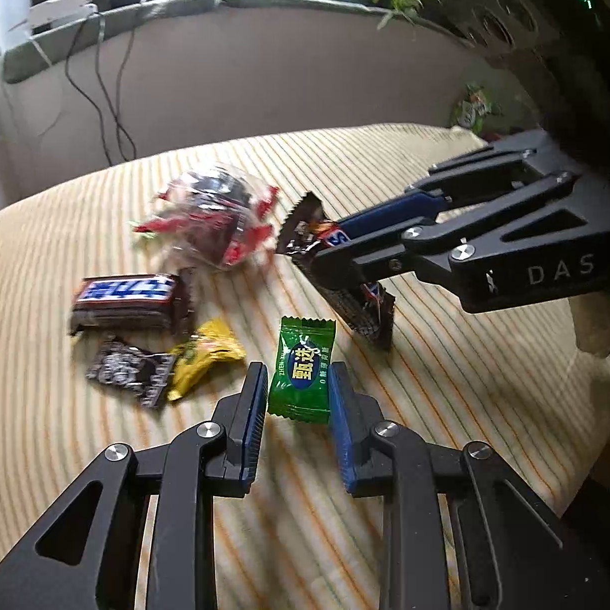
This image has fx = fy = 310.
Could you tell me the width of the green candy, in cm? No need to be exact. 2
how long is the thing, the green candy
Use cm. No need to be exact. 4
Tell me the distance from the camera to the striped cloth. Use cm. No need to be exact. 14
